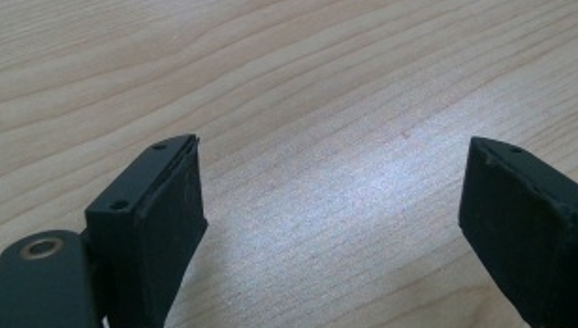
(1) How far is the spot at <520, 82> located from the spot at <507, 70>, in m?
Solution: 0.007m.
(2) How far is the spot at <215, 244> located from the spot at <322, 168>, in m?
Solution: 0.040m.
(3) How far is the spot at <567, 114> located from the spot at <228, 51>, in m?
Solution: 0.126m.
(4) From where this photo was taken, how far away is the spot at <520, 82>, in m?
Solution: 0.150m.
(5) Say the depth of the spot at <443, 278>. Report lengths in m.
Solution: 0.114m.
